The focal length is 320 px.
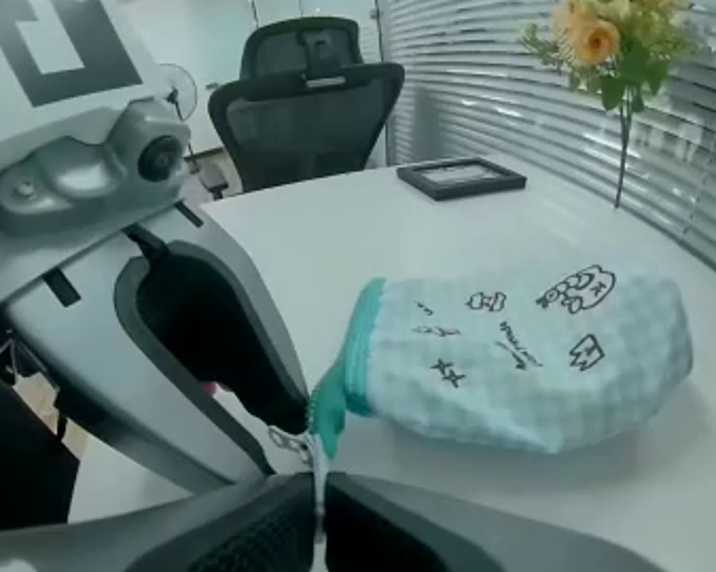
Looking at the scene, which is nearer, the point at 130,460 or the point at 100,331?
the point at 100,331

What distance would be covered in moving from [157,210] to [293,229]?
0.818 feet

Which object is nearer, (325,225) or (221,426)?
(221,426)

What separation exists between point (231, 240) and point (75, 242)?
69 mm

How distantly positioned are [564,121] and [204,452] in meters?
0.626

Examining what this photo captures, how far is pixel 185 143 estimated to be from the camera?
0.375 ft

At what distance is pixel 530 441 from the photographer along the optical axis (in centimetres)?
12.5

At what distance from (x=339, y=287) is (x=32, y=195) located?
0.219 metres

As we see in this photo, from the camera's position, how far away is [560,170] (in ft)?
1.639

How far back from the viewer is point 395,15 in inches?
31.79

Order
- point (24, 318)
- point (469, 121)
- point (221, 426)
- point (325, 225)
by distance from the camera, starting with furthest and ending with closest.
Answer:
1. point (469, 121)
2. point (325, 225)
3. point (221, 426)
4. point (24, 318)

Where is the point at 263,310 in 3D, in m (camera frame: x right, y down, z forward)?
(-0.042, 0.011, 0.140)

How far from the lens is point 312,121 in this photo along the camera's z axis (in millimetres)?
809

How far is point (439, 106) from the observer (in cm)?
78.1

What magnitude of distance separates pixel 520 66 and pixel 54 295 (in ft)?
2.309

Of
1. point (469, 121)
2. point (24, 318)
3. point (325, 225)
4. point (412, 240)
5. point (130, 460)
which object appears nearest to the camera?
point (24, 318)

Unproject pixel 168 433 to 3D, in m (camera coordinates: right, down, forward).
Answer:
(-0.064, 0.050, 0.091)

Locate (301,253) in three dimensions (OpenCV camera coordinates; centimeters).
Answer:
(-5.7, -3.4, 32.4)

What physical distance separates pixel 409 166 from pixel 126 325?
485 millimetres

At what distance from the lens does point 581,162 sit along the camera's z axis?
0.453 m

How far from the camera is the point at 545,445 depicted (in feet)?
0.408

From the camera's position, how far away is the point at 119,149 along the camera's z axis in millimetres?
99

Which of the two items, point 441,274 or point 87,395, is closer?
point 87,395
